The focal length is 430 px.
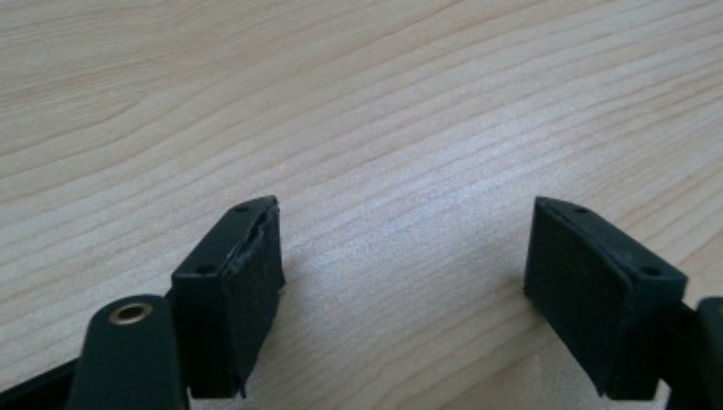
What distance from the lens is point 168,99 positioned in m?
0.136

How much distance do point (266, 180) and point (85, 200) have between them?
50 mm

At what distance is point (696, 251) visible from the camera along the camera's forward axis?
0.111 m

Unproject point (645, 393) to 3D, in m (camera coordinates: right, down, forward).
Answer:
(0.045, 0.030, 0.067)

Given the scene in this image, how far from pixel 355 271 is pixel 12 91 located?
128 millimetres

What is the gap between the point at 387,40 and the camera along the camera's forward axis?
150mm

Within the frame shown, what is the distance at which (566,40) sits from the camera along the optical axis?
5.96 inches

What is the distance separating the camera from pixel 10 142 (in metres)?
0.127

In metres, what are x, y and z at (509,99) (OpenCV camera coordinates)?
(0.048, -0.034, 0.137)

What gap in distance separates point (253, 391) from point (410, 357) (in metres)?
0.036

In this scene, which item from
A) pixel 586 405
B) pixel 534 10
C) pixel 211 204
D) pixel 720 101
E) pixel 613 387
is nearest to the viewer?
pixel 613 387

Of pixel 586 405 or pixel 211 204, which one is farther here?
pixel 211 204

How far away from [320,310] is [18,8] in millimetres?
165

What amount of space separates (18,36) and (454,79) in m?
0.155

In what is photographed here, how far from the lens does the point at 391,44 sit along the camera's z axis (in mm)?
149

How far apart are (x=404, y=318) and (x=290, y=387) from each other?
0.030m

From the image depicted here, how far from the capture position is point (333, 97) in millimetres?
137

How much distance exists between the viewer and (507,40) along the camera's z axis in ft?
0.494

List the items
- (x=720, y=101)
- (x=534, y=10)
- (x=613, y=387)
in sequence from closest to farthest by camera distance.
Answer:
(x=613, y=387) → (x=720, y=101) → (x=534, y=10)

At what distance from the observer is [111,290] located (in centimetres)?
10.4

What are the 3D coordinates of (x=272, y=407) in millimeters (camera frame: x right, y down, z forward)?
(-19, 44, 92)

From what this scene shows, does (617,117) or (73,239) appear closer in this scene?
(73,239)

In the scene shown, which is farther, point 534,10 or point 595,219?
point 534,10
